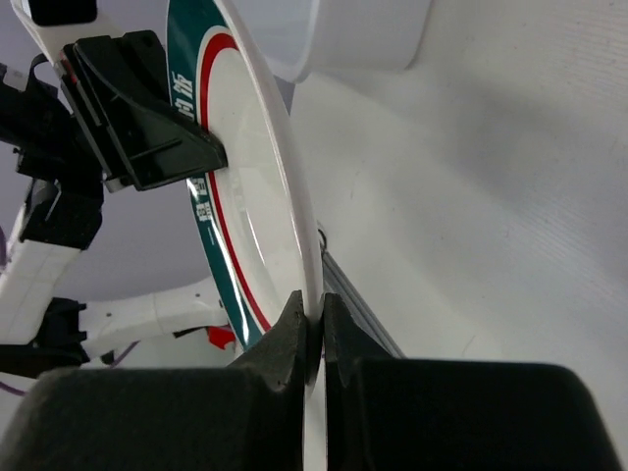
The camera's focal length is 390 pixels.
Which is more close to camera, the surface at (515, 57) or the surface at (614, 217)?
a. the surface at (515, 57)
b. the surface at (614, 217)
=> b
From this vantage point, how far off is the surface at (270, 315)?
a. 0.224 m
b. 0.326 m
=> a
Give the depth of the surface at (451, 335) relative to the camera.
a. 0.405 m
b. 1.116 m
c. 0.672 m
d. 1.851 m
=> a
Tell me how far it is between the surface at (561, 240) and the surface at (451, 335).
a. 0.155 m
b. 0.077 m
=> a
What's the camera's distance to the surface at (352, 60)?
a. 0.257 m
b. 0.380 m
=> b
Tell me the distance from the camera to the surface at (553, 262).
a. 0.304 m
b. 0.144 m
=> a
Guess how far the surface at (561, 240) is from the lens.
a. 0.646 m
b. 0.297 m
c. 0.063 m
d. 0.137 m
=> b
